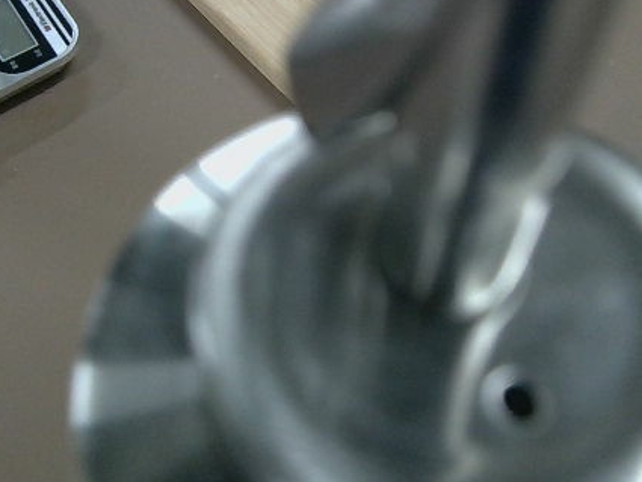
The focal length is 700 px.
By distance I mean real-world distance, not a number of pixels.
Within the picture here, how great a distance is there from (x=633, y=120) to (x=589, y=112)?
0.070 ft

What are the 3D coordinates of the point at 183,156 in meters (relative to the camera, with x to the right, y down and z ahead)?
(-0.072, -0.044, 0.362)

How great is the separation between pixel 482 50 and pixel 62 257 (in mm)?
239

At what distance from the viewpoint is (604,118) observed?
14.17 inches

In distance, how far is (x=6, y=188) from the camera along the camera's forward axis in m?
0.358

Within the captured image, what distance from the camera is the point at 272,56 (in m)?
0.370

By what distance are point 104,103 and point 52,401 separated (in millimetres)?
163

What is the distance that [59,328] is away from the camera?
1.055ft

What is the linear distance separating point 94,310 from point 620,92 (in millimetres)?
287

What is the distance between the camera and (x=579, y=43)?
0.199m

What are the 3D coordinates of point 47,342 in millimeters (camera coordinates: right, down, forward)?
(-125, 46, 319)

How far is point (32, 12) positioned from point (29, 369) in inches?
8.00

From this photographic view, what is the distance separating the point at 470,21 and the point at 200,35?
26.5 centimetres

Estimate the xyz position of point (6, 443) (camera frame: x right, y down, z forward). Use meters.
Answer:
(-0.134, 0.086, 0.299)

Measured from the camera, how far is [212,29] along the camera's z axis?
0.402 metres

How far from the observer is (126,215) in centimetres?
34.7

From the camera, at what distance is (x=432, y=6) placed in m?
0.167

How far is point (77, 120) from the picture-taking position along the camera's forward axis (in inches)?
14.77
